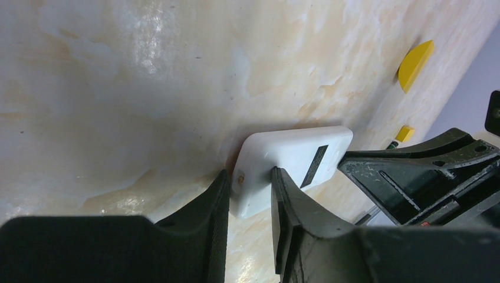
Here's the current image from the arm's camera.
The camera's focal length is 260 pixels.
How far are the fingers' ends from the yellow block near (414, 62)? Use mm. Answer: Roughly 221 millimetres.
